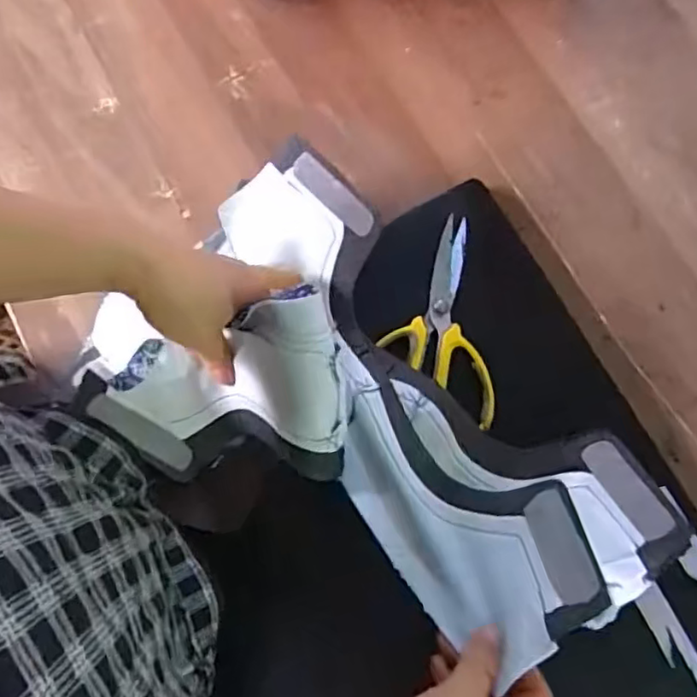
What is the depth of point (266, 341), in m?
0.373
